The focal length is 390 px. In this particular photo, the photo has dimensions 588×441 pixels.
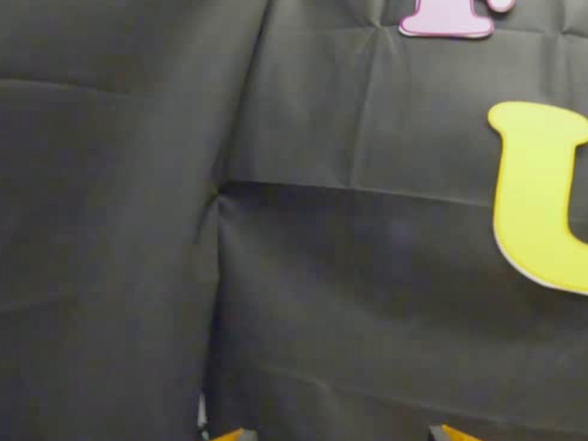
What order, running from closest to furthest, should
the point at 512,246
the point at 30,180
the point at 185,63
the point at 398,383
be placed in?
1. the point at 30,180
2. the point at 512,246
3. the point at 398,383
4. the point at 185,63

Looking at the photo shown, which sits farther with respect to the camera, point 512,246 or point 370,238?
point 370,238

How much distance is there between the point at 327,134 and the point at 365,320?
412 mm

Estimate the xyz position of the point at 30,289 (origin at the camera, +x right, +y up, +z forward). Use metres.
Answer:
(-0.417, -0.099, 0.484)

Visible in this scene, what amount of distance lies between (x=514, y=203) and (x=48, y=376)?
0.842m

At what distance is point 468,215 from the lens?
592 mm

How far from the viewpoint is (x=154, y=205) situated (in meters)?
0.674

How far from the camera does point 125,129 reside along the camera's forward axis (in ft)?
2.009

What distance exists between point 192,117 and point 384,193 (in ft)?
1.354

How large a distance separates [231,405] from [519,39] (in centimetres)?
110.3

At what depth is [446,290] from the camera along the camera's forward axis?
59.7 centimetres

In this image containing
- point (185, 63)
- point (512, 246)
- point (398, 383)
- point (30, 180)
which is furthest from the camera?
point (185, 63)

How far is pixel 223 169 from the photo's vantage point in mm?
811

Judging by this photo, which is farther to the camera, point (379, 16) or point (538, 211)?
point (379, 16)

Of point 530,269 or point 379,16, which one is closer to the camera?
point 530,269

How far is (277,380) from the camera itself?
741 millimetres

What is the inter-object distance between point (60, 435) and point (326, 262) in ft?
2.067

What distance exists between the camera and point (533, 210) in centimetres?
53.4

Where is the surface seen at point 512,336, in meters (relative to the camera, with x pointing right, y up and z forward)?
(0.365, -0.212, 0.532)

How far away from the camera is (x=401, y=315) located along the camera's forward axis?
630mm

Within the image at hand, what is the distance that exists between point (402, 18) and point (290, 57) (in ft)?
0.871

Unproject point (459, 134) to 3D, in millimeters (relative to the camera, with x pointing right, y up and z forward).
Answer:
(283, 182, 610)

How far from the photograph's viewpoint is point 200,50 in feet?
2.358
